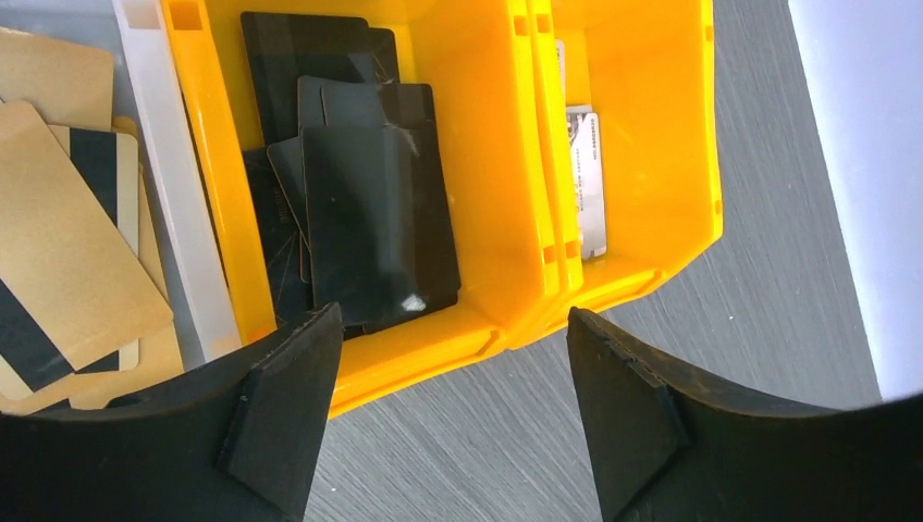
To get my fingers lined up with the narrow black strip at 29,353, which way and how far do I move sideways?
Left 14.2 centimetres.

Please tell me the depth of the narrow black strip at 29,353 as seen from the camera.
15.7 centimetres.

